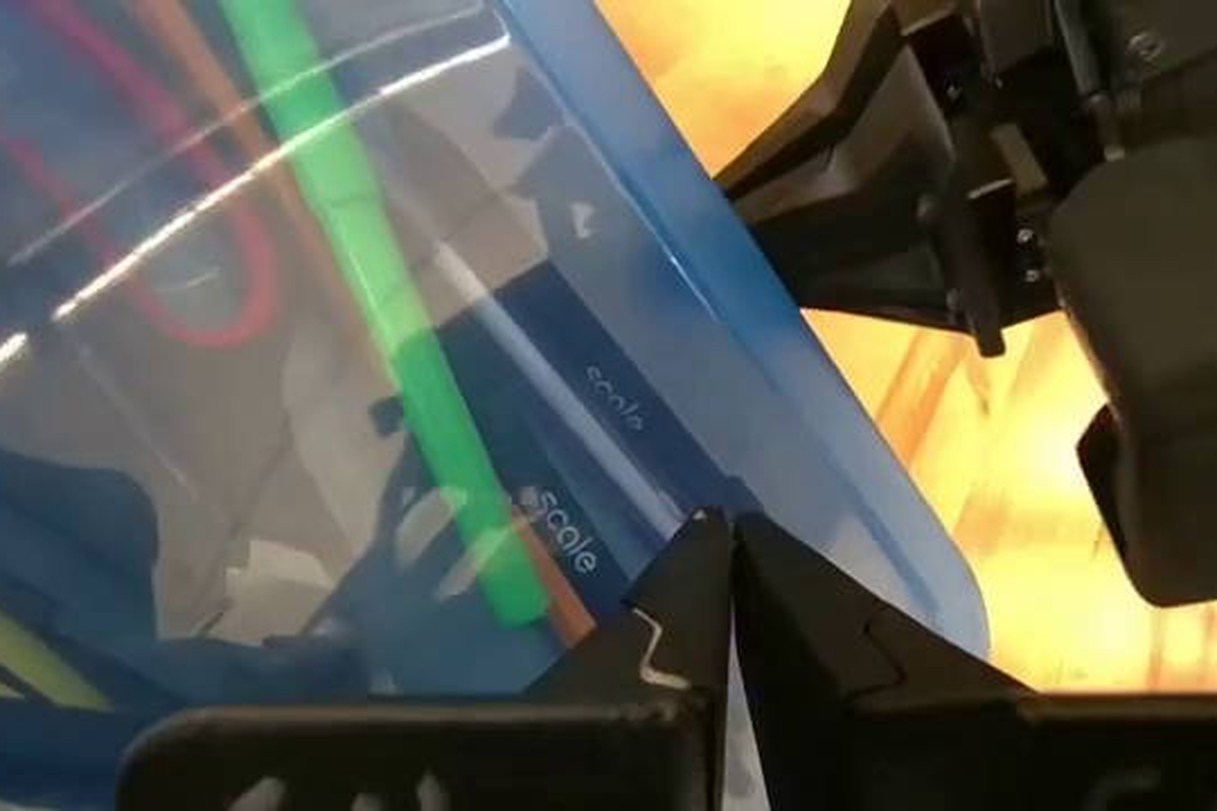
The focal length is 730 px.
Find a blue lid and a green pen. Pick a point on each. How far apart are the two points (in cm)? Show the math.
Blue lid: pixel (208, 548), depth ≈ 10.9 cm
Green pen: pixel (303, 102), depth ≈ 12.6 cm
Offset in the image plane ≈ 7.5 cm
Depth offset = 12.6 - 10.9 = 1.7 cm
Distance = √(offset in the image plane² + depth offset²) = √(7.5² + 1.7²) = 7.7 cm
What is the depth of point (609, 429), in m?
0.148
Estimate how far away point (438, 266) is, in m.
0.137
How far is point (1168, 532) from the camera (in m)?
0.105
